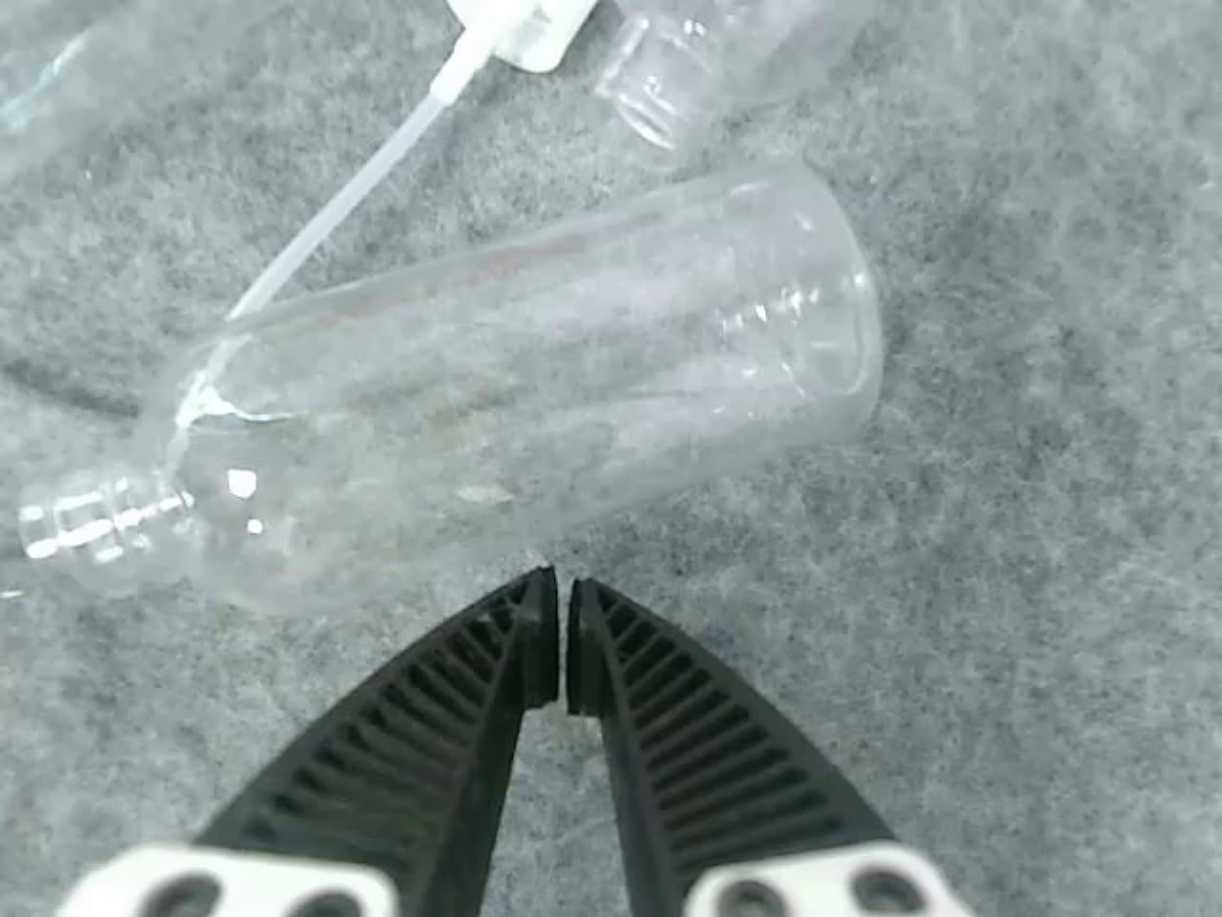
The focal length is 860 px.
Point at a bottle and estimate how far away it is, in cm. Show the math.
Position in the image: (518, 409)
Edge pixels: (32, 549), (869, 270)
Size in the image = sqrt((869 - 32)^2 + (549 - 270)^2) = 882 px
True size: about 13.7 cm
Depth = focal length * true size / size in the image = 860 * 13.7 / 882 = 13.4 cm
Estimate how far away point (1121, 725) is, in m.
0.14
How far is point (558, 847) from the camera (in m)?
0.13
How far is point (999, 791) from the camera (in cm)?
13.7
